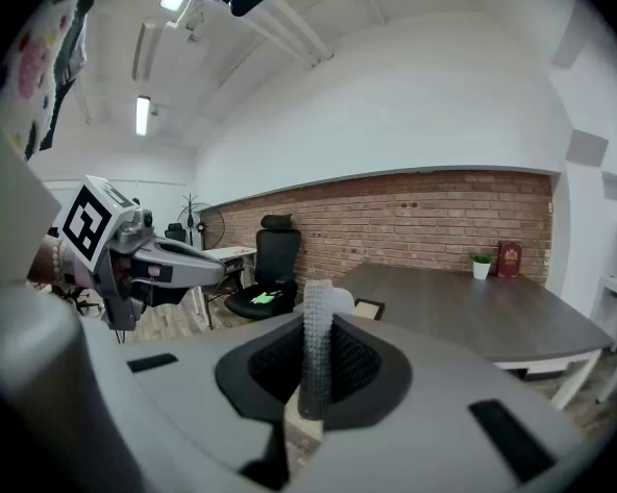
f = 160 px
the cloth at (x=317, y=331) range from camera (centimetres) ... 8.3
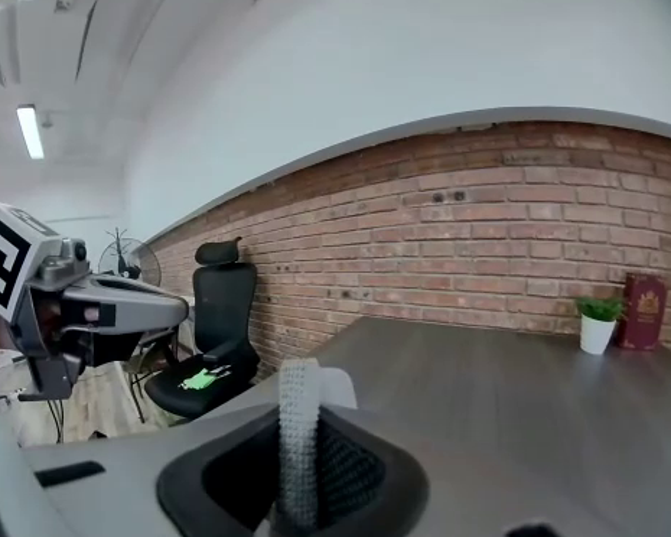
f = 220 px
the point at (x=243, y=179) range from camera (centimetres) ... 106.1
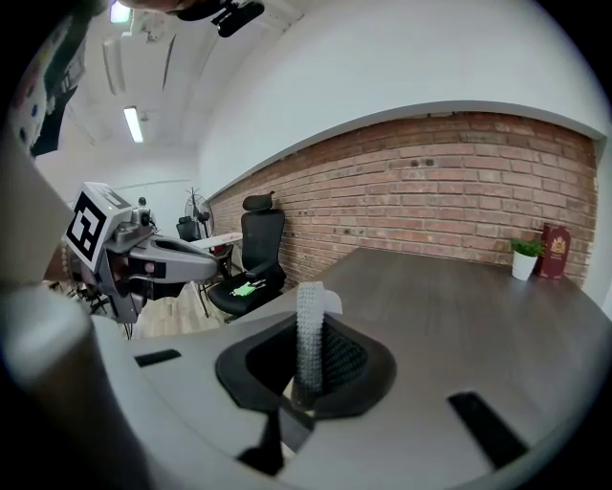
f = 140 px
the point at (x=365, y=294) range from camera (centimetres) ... 39.4
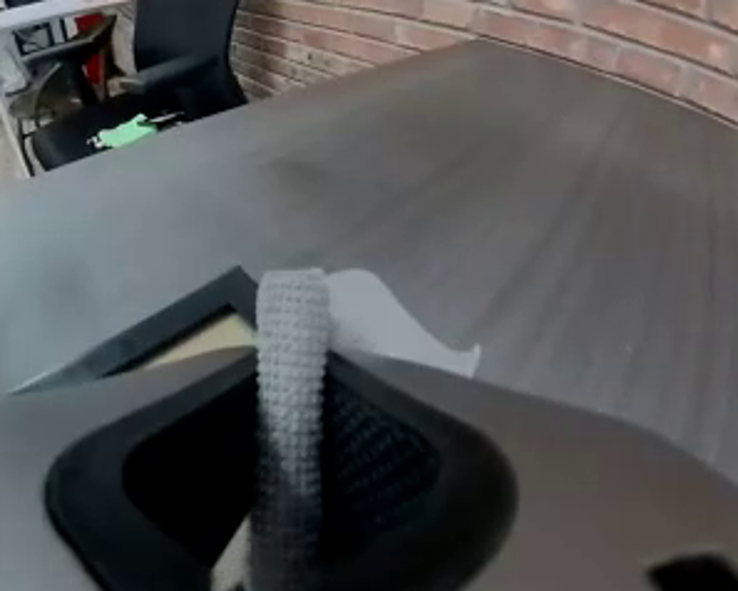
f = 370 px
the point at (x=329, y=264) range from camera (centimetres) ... 19.6
